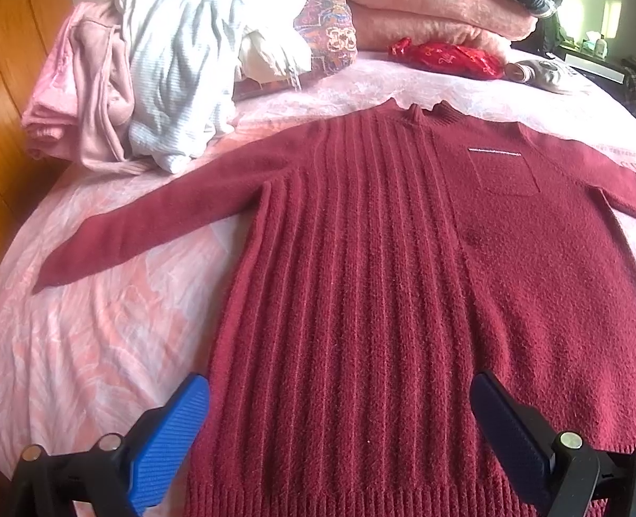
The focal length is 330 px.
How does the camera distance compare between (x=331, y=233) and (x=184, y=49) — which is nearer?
(x=331, y=233)

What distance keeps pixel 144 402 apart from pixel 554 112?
0.856m

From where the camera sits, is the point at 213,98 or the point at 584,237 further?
the point at 213,98

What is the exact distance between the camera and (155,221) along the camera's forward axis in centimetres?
41.6

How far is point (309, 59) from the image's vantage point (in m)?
0.522

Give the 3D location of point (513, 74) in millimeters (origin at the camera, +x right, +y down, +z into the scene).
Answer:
(483, -481, 621)

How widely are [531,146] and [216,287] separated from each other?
1.628 ft

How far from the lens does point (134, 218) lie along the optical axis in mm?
430

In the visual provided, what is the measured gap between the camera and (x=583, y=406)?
184 mm

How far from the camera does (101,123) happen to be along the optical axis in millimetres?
466

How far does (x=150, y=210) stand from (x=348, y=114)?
0.350 metres

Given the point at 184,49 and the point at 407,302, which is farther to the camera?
the point at 184,49

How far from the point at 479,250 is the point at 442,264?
49mm

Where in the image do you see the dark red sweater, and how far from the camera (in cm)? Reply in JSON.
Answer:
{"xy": [392, 301], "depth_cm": 28.1}

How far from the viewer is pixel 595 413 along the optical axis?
0.575ft

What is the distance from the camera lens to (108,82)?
0.466m

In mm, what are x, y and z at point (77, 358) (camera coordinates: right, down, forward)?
(-296, 114, 303)

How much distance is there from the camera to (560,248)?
0.950 feet

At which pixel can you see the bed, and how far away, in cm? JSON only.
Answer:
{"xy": [92, 343], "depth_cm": 31.3}
